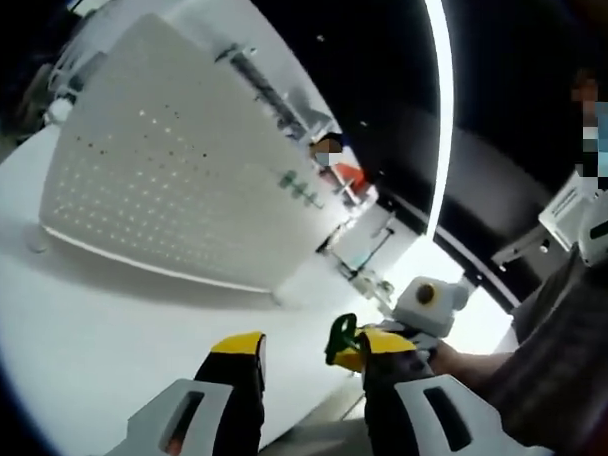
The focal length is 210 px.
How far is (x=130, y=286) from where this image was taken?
0.898 feet

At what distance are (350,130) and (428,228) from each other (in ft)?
9.540

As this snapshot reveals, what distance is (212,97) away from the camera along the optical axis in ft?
0.822

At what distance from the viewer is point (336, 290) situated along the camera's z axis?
1381 millimetres

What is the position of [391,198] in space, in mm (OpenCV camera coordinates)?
(2178, -747, 4964)

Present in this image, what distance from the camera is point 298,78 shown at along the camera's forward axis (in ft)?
8.412

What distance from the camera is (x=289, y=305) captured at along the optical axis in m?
0.716

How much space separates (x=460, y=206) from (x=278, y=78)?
11.755ft

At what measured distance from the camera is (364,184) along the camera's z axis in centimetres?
487.2

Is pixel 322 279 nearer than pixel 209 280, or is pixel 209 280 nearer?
pixel 209 280

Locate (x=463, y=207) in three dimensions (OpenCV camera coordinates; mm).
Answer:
(2770, -380, 2932)

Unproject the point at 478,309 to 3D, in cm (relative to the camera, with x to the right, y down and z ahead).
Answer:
(413.2, 190.8, 348.9)

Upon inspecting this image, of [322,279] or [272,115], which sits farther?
[272,115]

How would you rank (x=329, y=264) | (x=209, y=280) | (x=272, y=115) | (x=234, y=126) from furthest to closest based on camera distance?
1. (x=272, y=115)
2. (x=329, y=264)
3. (x=209, y=280)
4. (x=234, y=126)

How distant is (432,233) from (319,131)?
3.676 metres

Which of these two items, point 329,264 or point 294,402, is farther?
point 329,264

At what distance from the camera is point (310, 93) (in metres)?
2.843

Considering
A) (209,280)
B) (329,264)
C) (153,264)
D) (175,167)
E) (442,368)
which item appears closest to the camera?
(442,368)

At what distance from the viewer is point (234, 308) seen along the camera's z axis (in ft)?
1.565

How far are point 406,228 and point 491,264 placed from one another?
2534 mm

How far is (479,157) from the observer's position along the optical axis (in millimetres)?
1838

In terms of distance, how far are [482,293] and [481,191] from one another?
305.0 centimetres

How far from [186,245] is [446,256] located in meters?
5.771
